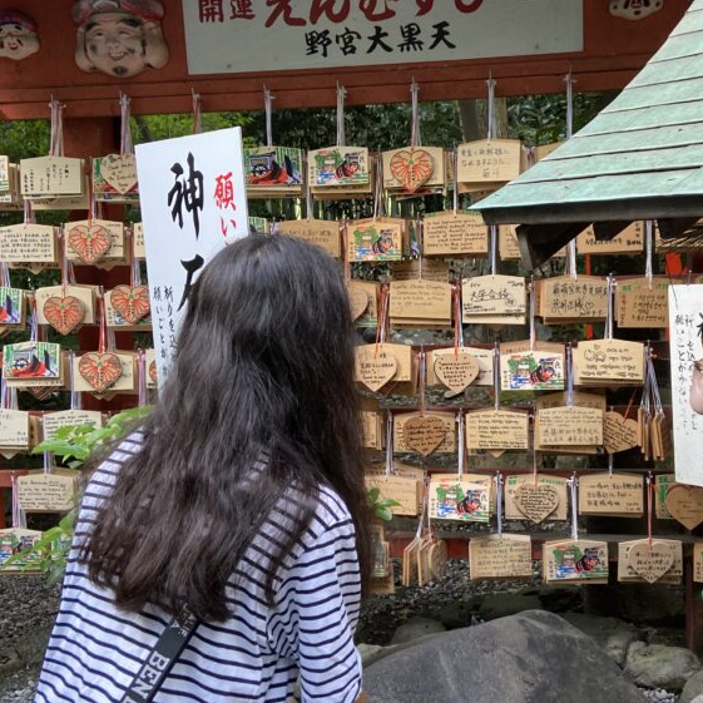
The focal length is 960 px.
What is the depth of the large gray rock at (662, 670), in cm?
461.3
